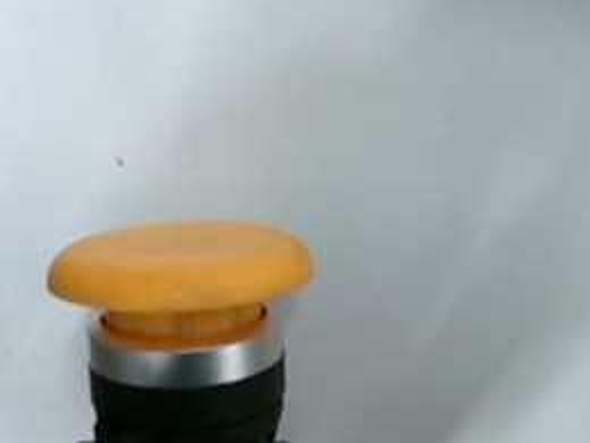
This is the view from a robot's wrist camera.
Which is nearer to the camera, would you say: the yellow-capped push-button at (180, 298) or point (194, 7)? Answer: The yellow-capped push-button at (180, 298)
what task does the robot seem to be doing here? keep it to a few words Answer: probably approaching a button to press it
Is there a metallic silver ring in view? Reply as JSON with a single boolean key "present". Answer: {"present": true}
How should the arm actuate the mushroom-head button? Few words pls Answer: push straight down on the cap's centre
